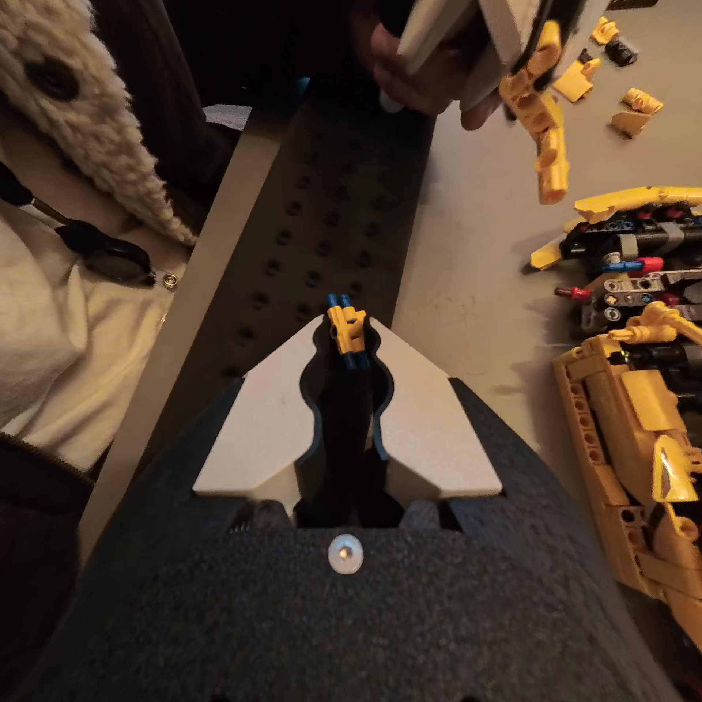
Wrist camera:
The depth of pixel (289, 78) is 0.229 m.
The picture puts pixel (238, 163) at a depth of 0.226 m.
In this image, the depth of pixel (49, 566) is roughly 0.128 m.
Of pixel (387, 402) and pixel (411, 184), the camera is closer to pixel (387, 402).
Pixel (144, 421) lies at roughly 0.163 m from the camera.
